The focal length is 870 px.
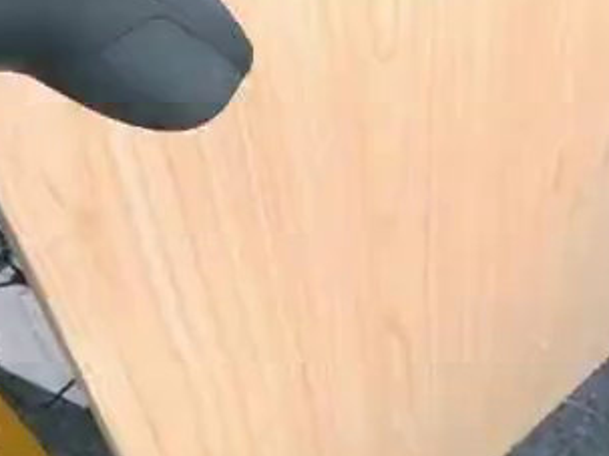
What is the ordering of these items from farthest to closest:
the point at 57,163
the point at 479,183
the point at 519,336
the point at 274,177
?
the point at 519,336
the point at 479,183
the point at 274,177
the point at 57,163

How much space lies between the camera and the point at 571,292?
696 mm

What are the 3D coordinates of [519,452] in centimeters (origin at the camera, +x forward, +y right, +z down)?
(76.2, 18.8, 19.8)

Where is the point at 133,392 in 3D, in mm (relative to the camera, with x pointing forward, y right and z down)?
(402, -81, 78)

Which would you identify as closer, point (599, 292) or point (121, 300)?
point (121, 300)

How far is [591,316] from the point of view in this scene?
74.7 centimetres

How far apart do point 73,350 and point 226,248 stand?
0.084m

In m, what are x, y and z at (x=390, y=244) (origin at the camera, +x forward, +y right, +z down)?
(0.491, 0.047, 0.010)

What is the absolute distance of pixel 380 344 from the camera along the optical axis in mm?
535

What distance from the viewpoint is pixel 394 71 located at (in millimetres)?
425

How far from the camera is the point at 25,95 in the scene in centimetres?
30.1

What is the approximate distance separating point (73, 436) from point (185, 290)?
20.96 inches

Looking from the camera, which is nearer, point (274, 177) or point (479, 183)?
point (274, 177)

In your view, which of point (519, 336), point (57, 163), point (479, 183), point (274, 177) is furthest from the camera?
point (519, 336)

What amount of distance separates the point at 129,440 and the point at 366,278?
160mm

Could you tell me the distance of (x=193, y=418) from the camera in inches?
17.39

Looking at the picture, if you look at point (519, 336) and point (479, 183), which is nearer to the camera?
point (479, 183)

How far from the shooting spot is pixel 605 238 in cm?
69.2

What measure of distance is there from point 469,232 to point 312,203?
0.152 metres

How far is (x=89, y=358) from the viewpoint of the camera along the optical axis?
0.373m

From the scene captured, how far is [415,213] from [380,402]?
0.470 ft

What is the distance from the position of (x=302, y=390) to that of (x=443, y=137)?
162 mm

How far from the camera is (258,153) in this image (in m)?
0.387
